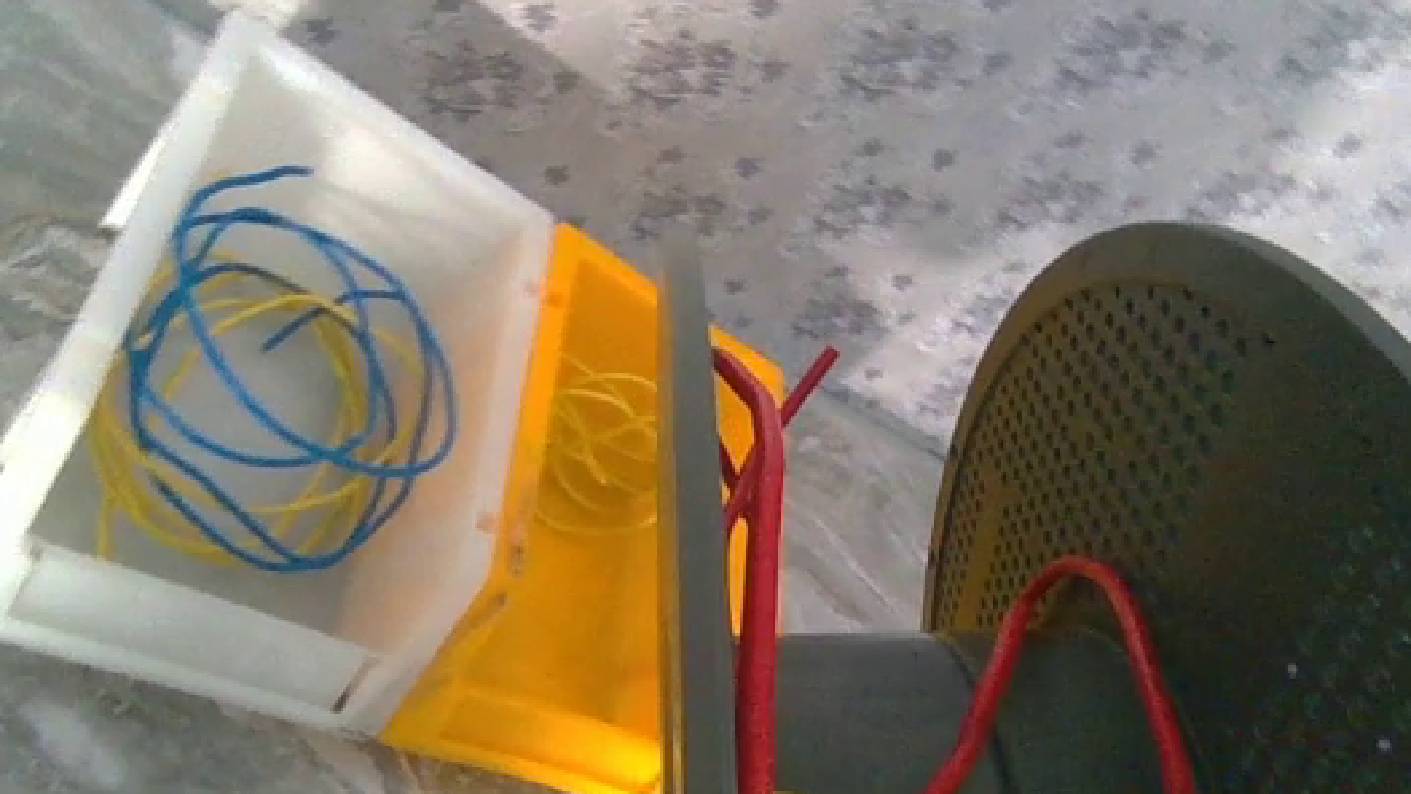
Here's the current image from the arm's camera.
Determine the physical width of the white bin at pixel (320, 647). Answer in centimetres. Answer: The white bin at pixel (320, 647): about 12.0 centimetres.
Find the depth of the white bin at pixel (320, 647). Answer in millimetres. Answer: The depth is 299 millimetres.
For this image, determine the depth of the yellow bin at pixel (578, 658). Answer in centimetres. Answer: The depth is 41.3 centimetres.
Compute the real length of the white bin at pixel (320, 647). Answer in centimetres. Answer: 18.6 centimetres.
